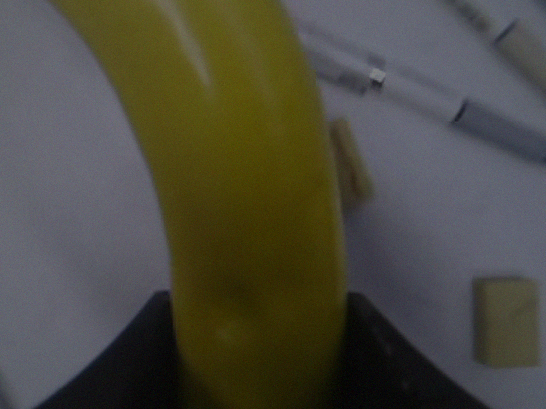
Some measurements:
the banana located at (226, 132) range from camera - 8 centimeters.
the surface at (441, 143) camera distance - 21 centimeters.
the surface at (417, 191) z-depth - 21 centimeters.
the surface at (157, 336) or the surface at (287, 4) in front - The surface at (157, 336).
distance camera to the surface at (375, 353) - 9 centimeters.
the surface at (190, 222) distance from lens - 8 centimeters.
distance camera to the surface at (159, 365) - 9 centimeters.
